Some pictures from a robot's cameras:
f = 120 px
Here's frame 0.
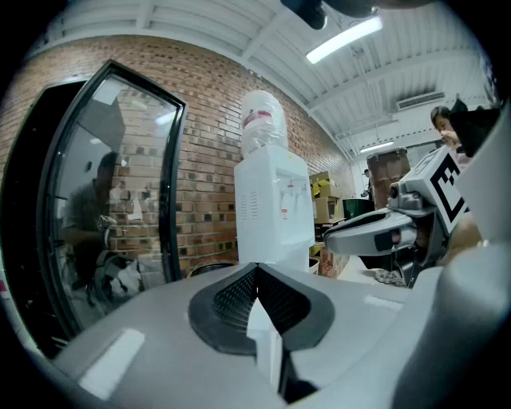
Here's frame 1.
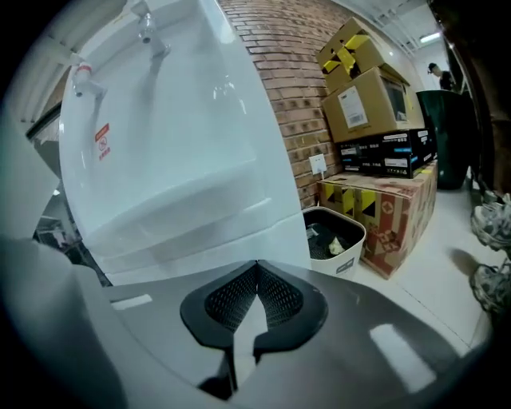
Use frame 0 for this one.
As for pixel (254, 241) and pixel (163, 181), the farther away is pixel (254, 241).
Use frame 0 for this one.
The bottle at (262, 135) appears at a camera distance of 527 millimetres.
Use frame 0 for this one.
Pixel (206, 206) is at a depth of 675 millimetres.
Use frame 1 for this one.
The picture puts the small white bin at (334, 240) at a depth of 319 millimetres.
